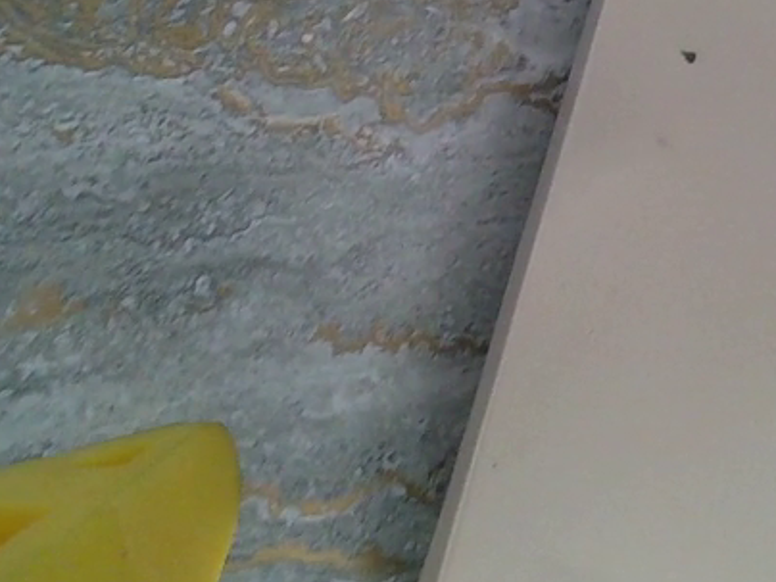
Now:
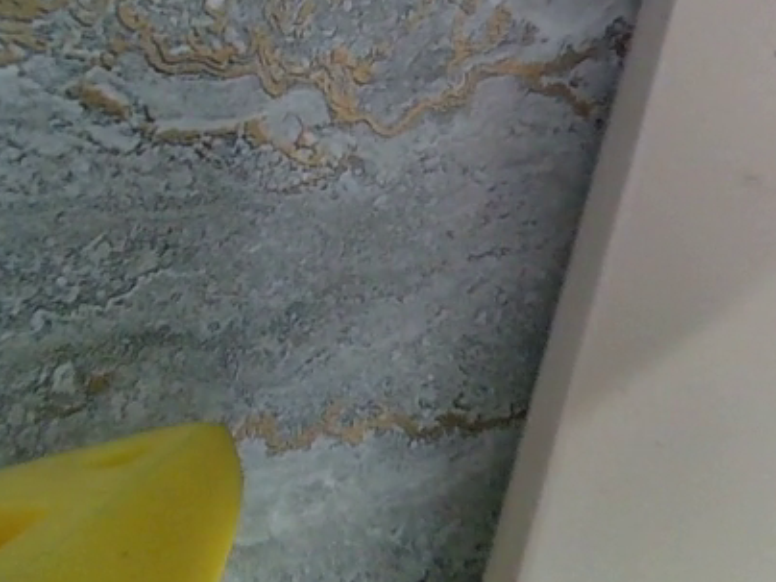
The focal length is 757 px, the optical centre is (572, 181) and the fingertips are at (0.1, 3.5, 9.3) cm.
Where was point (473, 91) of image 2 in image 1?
[481, 102]
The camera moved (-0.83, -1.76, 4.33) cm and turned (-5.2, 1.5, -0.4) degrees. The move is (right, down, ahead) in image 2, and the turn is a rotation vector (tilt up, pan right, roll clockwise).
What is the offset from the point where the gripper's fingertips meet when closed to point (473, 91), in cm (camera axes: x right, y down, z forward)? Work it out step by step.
Match in image 1: (481, 102)
Lens distortion: small
With the camera's turn undone = (481, 102) rotated by (5.2, -1.5, 0.4) degrees = (460, 31)
Parallax in y = 31 - 91 = -60 px
Pixels from centre = 31 - 181 = -150 px
Depth = (focal length · move down - pixels from centre · move ahead) / parallax = (757 · (-1.76) - (-150) · 4.33) / (-60) = (-1332.32 - (-649.5)) / (-60) = -682.82 / (-60) = 11.4 cm
Right of the camera = (x - centre x) · depth / focal length = (473 - 572) · 11.4 / 757 = -1.5 cm
Down from the camera = (y - centre y) · depth / focal length = (91 - 181) · 11.4 / 757 = -1.4 cm
Offset = (right, down, depth) - fingertips = (-1.5, -1.4, 11.4) - (0.1, 3.5, 9.3) = (-1.6, -4.9, 2.1) cm
Between the fingers? no
